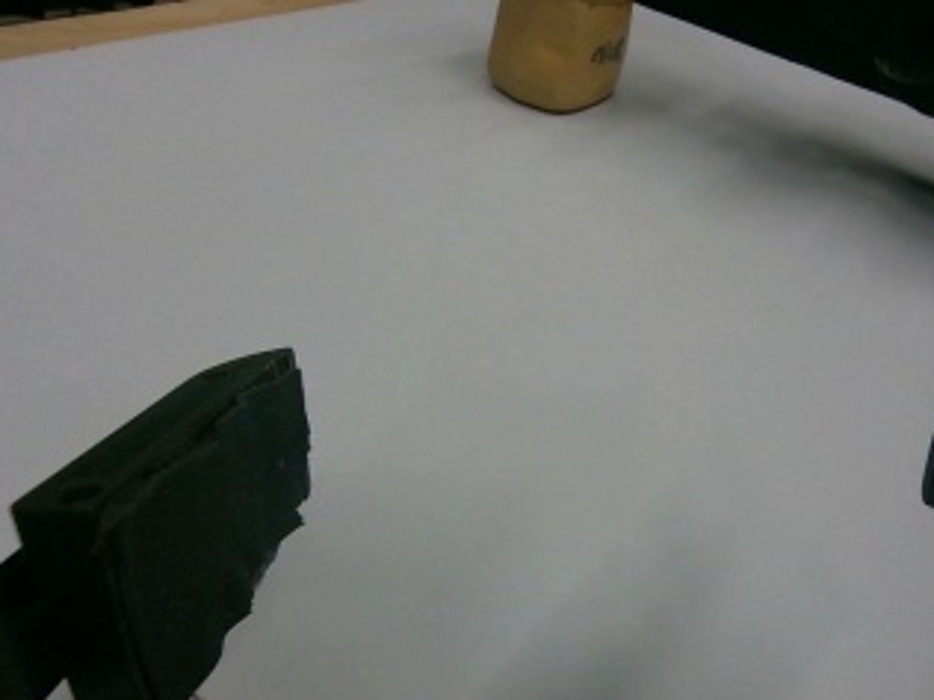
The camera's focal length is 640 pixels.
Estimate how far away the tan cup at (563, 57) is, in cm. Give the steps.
Real size ≈ 7.6 cm
Edges: (489, 57), (622, 57)
Size in the image = 622 - 489 = 133 px
Depth = focal length * real size / size in the image = 640 * 7.6 / 133 = 36.6 cm
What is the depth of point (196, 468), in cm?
6.6
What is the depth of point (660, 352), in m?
0.23
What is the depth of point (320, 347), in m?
0.21
